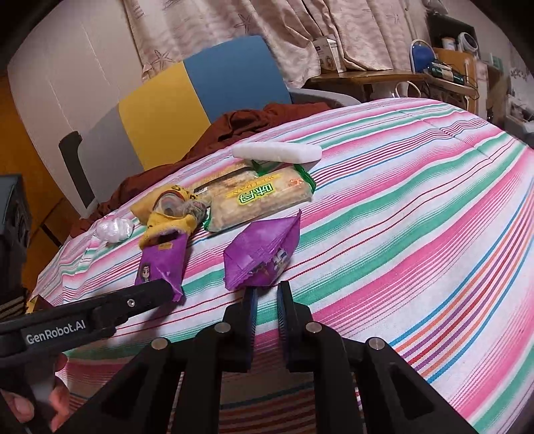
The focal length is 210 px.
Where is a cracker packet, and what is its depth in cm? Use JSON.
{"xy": [258, 255], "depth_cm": 10.6}
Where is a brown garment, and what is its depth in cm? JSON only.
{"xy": [232, 127], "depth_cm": 50.5}
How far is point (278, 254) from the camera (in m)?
0.112
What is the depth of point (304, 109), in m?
0.487
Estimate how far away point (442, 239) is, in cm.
10.5
